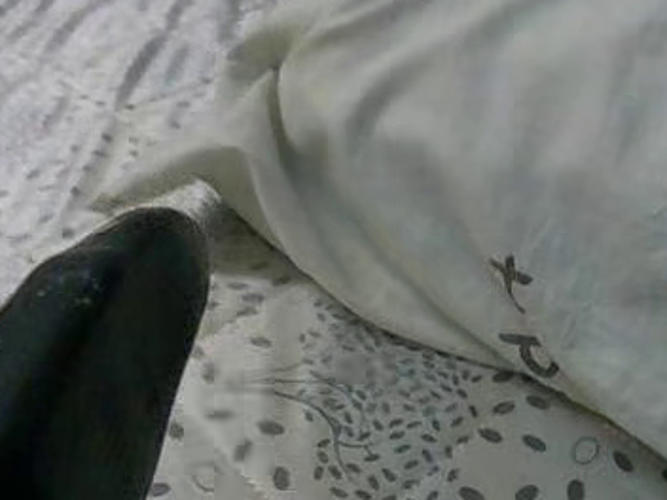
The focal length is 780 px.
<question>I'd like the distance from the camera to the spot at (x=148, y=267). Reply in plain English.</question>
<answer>In this image, the depth of the spot at (x=148, y=267) is roughly 8.6 cm.</answer>
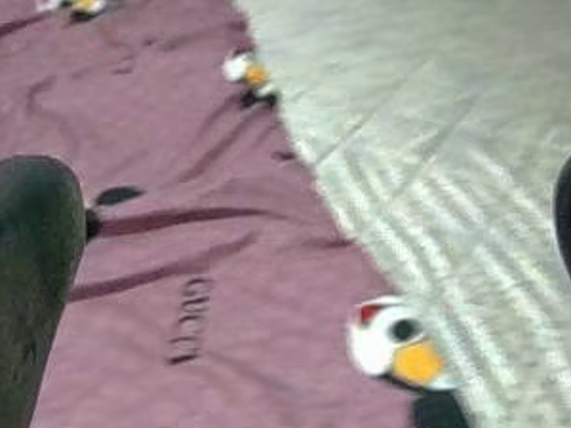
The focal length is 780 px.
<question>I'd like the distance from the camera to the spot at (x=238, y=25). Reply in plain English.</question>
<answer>In this image, the depth of the spot at (x=238, y=25) is roughly 103.5 cm.</answer>
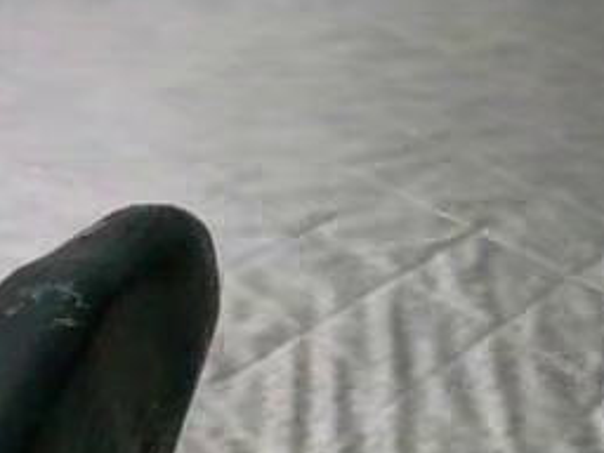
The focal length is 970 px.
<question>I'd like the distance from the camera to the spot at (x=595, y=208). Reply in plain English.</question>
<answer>In this image, the depth of the spot at (x=595, y=208) is roughly 80.3 cm.</answer>
